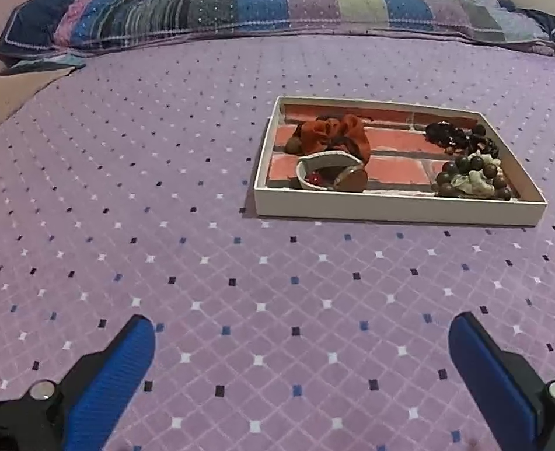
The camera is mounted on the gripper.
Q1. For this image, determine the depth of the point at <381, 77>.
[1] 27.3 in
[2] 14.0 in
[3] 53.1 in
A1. [1]

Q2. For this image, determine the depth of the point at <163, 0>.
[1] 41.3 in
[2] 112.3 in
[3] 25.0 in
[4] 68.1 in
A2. [1]

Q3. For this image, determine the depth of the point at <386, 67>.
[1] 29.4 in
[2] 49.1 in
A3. [1]

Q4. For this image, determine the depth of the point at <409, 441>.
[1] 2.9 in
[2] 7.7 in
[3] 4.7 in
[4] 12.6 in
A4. [2]

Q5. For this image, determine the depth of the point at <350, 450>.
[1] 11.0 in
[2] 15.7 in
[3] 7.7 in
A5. [3]

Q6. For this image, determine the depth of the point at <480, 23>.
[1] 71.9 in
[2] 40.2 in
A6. [2]

